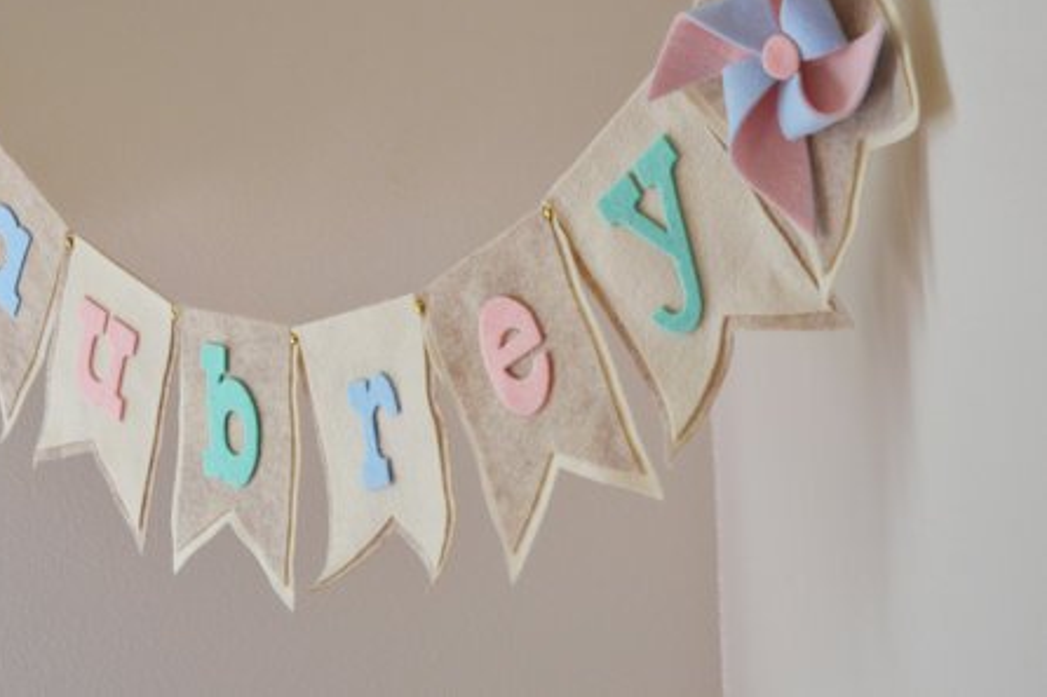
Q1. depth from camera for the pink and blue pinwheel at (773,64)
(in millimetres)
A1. That's 862 mm.

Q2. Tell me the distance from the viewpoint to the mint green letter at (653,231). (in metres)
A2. It's roughly 0.911 m from the lens.

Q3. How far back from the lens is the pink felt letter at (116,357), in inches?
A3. 41.3 in or so.

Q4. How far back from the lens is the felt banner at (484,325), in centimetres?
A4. That's 95.4 cm.

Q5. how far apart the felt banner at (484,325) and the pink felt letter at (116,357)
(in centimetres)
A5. Roughly 19.0 cm.

